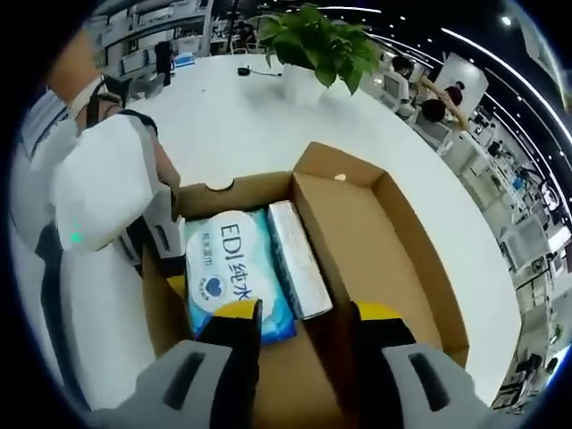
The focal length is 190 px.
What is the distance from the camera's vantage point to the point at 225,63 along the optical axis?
0.77 metres

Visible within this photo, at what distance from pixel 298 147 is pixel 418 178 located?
1.103 ft

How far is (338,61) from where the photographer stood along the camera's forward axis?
0.36m

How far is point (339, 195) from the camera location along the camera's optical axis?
0.700 feet

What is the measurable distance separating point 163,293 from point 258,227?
0.12 meters

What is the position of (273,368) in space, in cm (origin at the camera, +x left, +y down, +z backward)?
(2.7, 16.3, -15.5)

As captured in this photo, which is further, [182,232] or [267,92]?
[267,92]

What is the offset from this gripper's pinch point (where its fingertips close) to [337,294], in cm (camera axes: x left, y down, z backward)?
(-2.1, 0.8, -1.8)

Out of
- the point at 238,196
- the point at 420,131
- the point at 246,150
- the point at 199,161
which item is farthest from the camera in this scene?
the point at 420,131

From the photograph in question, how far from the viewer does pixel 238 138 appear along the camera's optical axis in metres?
0.35

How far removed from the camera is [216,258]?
0.15 m

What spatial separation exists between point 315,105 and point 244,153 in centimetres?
34.5

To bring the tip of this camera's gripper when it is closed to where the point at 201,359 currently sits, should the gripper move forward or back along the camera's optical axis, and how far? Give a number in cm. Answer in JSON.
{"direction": "back", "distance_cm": 7.7}

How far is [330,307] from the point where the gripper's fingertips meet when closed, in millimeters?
34

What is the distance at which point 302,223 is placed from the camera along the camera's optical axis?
0.19 metres

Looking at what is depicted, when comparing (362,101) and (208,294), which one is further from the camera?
(362,101)

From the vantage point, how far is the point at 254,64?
0.78 m

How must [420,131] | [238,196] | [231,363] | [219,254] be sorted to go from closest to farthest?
[231,363] < [219,254] < [238,196] < [420,131]

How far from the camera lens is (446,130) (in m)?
1.32

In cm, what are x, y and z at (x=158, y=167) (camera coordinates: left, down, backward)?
(11.2, -4.0, -11.6)

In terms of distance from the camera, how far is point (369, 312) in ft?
0.28

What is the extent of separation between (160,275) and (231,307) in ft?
0.31

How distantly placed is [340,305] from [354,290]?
0.74 inches

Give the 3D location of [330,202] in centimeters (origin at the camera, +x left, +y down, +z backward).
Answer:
(-3.3, -1.6, -19.4)

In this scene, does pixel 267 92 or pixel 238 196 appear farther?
pixel 267 92

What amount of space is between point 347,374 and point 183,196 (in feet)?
0.79

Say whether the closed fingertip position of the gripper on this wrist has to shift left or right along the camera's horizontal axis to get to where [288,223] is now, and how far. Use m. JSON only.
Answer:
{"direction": "left", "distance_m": 0.022}
